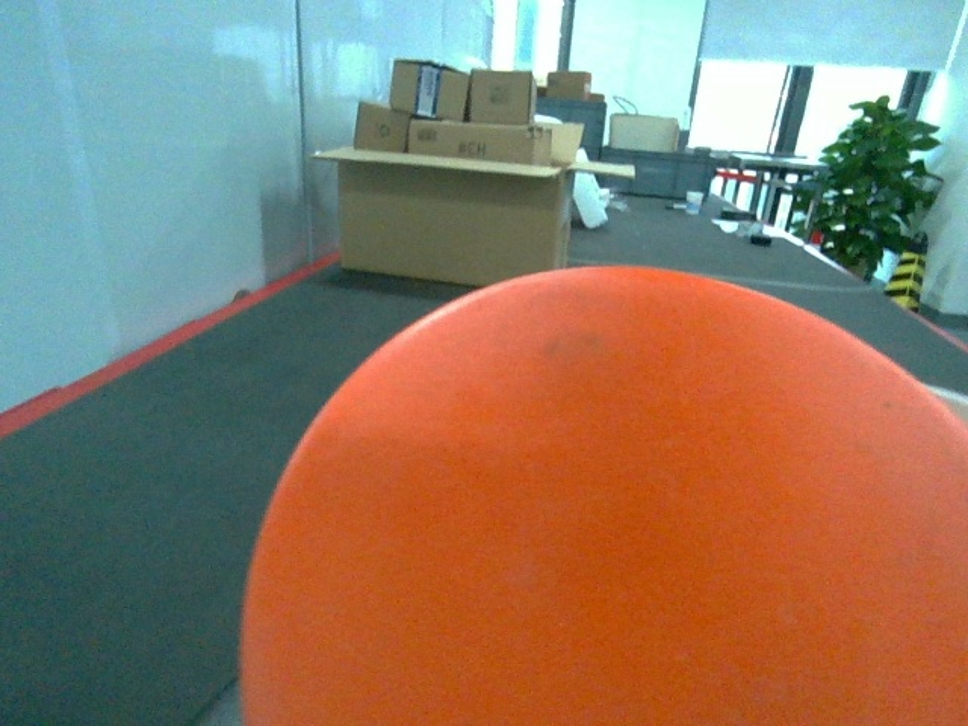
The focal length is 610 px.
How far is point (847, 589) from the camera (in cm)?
6.5
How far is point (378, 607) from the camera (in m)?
0.07
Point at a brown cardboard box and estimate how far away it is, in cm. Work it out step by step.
Location: (381, 127)
Endpoints: (355, 124), (408, 132)
Size in the image = √((408 - 355)² + (132 - 124)²) = 54 px
Physical size ≈ 11.5 cm
Distance = focal length × physical size / size in the image = 610 × 11.5 / 54 = 129.9 cm
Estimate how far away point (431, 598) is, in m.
0.07
